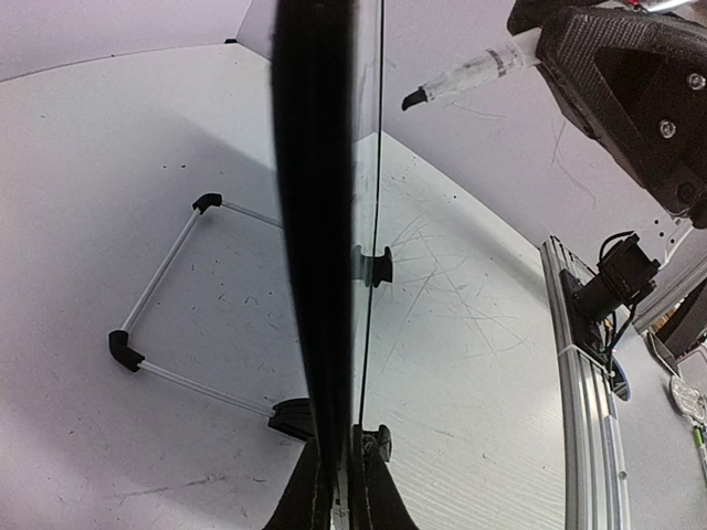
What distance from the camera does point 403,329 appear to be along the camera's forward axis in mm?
311

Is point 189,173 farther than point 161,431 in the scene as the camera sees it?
Yes

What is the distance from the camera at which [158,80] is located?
1.327 feet

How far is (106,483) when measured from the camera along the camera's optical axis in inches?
5.17

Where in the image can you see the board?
(320, 221)

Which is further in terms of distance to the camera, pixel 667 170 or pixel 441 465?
pixel 441 465

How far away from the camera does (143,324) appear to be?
0.658 ft

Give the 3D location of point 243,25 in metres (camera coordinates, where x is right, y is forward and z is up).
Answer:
(-0.208, 0.658, 0.481)

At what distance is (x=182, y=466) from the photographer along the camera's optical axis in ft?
0.518

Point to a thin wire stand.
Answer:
[161,272]

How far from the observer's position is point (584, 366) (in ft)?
1.324

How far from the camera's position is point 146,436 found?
158mm

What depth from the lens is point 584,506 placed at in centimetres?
24.1

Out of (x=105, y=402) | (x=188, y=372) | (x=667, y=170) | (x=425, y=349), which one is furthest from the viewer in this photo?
(x=425, y=349)

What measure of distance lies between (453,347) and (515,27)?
285 mm

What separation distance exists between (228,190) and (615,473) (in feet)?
1.620

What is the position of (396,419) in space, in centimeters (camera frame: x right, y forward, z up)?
(3.6, 24.2, -11.1)

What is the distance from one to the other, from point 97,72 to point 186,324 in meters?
0.363

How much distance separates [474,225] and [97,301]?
1.647ft
